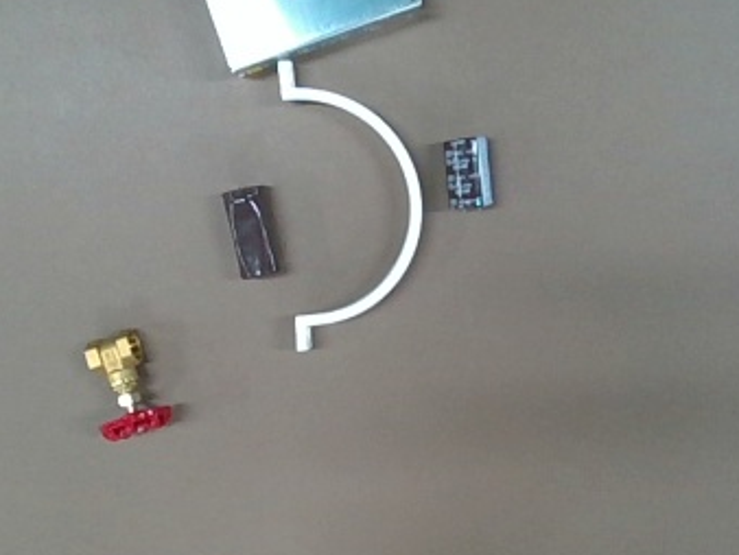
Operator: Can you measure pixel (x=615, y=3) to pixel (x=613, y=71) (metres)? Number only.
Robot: 0.044
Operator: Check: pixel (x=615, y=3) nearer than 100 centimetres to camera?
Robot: Yes
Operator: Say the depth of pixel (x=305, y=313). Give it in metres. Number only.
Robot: 0.616
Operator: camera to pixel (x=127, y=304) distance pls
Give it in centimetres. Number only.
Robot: 61.6
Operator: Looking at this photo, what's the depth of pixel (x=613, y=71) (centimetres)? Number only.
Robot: 59.0
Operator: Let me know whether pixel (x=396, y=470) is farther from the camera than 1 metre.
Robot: No
